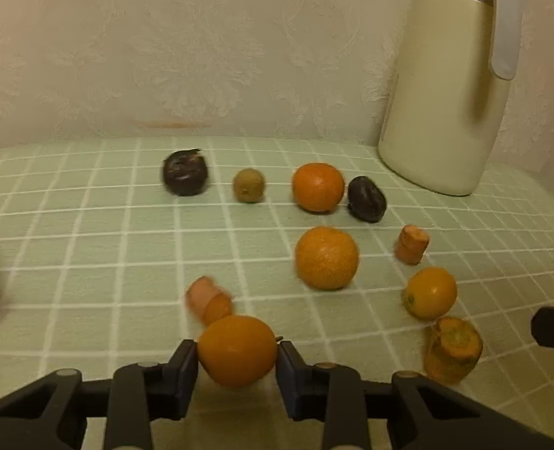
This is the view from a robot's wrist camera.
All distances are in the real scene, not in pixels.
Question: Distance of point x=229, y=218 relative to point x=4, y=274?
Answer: 0.166 metres

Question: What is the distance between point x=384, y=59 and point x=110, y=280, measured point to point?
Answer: 0.404 metres

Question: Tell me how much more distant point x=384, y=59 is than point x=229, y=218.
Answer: 0.146 metres

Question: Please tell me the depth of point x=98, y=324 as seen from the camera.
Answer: 0.176 metres

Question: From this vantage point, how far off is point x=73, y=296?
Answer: 0.189 metres

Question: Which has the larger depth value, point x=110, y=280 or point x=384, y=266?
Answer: point x=384, y=266

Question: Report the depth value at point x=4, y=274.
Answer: 0.190 metres

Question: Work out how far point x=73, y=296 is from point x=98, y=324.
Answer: 0.029 metres

